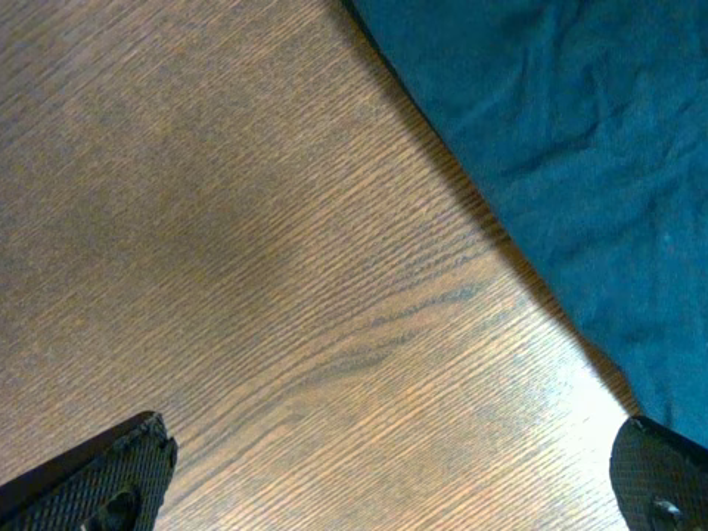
What's the depth of the point at (652, 117) in this frame? Round it.
Answer:
18 cm from the camera.
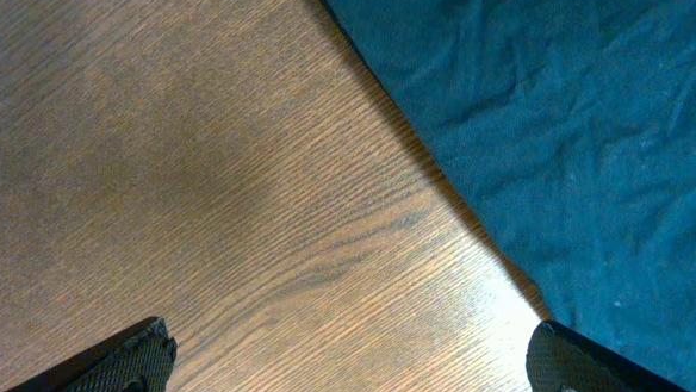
What's the depth of the point at (365, 344) in this frame? Round it.
Answer:
21 cm from the camera.
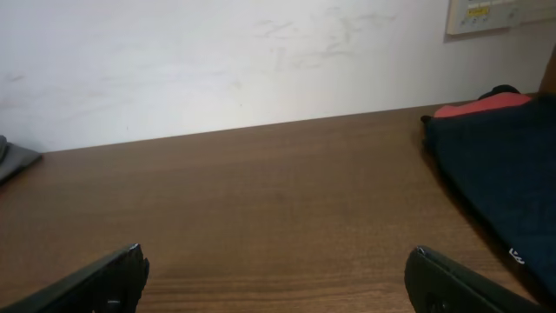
What's the depth of the point at (493, 171) in this frame? Round it.
Answer:
35 cm from the camera.
